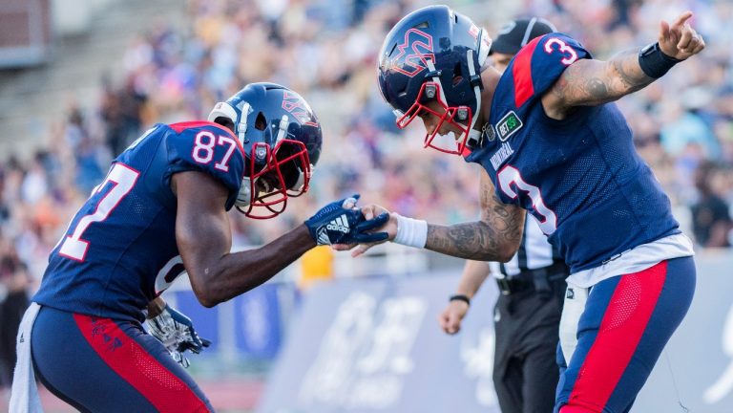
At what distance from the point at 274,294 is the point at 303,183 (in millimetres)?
16723

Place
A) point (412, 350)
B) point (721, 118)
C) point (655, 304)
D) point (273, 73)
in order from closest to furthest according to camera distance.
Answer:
point (655, 304)
point (412, 350)
point (721, 118)
point (273, 73)

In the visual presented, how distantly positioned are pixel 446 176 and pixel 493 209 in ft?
53.6

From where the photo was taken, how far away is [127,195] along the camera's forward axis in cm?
807

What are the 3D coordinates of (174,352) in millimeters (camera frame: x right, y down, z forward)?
(-795, 602, 9070)

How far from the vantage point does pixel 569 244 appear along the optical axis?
8227 mm

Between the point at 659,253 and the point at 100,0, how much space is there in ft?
141

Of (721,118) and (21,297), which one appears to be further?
(21,297)

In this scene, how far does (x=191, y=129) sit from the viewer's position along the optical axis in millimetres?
8000

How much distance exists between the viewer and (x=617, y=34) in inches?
963

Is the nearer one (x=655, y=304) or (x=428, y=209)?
(x=655, y=304)

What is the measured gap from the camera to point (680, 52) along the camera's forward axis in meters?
7.08

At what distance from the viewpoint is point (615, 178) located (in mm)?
7945

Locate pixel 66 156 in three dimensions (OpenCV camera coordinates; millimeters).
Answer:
(-5014, -837, 36656)

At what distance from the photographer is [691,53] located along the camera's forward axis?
7059 millimetres

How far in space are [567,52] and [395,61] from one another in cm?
106

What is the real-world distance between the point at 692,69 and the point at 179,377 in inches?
587

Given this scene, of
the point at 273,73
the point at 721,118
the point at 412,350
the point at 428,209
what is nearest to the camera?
the point at 412,350

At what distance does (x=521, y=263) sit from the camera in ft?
34.0

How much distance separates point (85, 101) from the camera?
43.2 meters

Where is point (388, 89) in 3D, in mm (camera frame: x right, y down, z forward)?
(90, -467, 8758)

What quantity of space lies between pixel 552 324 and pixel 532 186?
83.3 inches

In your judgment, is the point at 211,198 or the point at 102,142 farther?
the point at 102,142
